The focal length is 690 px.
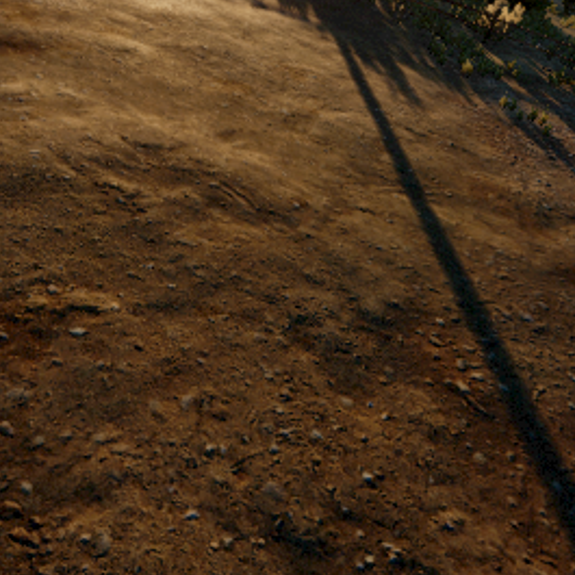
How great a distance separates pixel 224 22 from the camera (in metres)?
11.6

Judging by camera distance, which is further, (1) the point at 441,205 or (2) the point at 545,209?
(2) the point at 545,209

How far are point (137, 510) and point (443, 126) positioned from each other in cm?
830

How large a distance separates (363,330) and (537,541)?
1.93 meters

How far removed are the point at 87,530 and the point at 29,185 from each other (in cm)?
328

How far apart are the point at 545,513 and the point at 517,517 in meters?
0.23

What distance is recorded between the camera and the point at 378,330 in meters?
5.89

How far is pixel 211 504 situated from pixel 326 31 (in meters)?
11.1

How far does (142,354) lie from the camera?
4.86 metres

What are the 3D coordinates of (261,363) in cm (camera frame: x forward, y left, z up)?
(514, 19, -50)

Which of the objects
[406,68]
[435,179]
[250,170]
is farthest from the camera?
[406,68]

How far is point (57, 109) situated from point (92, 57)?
172 cm

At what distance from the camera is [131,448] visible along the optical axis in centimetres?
426

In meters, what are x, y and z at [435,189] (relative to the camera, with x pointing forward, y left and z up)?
(8.59, -1.85, 1.26)

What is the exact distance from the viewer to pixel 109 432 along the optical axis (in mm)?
4294

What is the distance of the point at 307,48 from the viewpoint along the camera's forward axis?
39.0 feet

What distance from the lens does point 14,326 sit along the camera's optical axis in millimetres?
4727

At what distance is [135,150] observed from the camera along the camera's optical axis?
6.98m

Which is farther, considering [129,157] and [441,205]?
[441,205]

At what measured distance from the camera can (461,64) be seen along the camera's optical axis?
14.2 meters

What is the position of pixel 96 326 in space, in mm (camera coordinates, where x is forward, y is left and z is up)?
(4944, 1325, -234)

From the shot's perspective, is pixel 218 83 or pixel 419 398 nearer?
pixel 419 398

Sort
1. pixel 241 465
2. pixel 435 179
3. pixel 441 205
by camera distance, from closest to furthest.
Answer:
pixel 241 465 → pixel 441 205 → pixel 435 179
